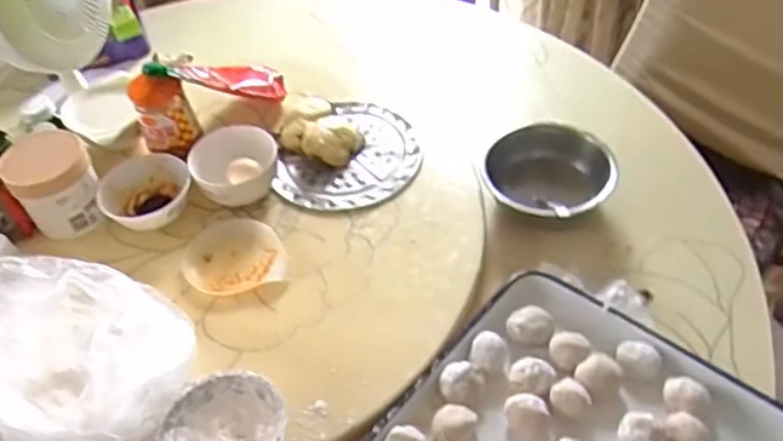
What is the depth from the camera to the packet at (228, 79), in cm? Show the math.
Edge pixels: (169, 69), (284, 85)
True size across the view ≈ 16.3 cm
Size in pixels = √((284 - 169)² + (85 - 69)²) = 116 px
Focal length ≈ 690 px
Distance = focal length × true size / size in pixels = 690 × 16.3 / 116 = 97.0 cm
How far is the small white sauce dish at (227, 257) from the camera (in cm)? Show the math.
Edge pixels: (181, 259), (287, 259)
True size across the view ≈ 12.7 cm
Size in pixels = 287 - 181 = 106 px
Distance = focal length × true size / size in pixels = 690 × 12.7 / 106 = 82.7 cm
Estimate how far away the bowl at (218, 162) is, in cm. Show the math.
Edge pixels: (186, 162), (276, 162)
True size across the view ≈ 11.5 cm
Size in pixels = 276 - 186 = 90 px
Distance = focal length × true size / size in pixels = 690 × 11.5 / 90 = 88.2 cm
